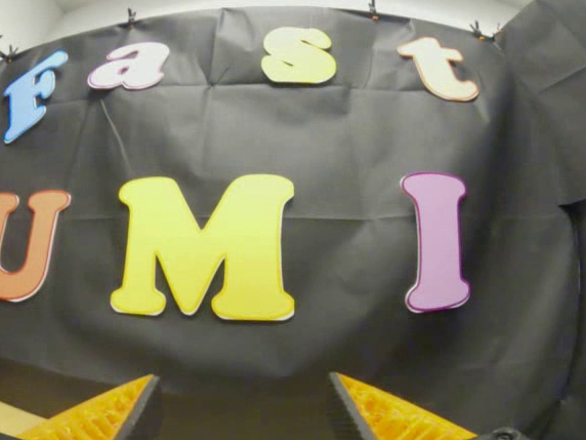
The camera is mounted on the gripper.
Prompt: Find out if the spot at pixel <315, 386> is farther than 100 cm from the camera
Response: No.

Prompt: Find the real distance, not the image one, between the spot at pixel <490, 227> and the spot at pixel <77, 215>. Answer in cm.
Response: 106.1

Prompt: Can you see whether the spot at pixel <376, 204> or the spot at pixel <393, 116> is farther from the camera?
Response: spot at pixel <393, 116>

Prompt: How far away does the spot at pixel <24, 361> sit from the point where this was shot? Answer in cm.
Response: 51.8

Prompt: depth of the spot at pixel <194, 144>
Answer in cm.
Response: 80.5

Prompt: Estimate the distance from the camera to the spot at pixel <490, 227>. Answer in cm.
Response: 77.9

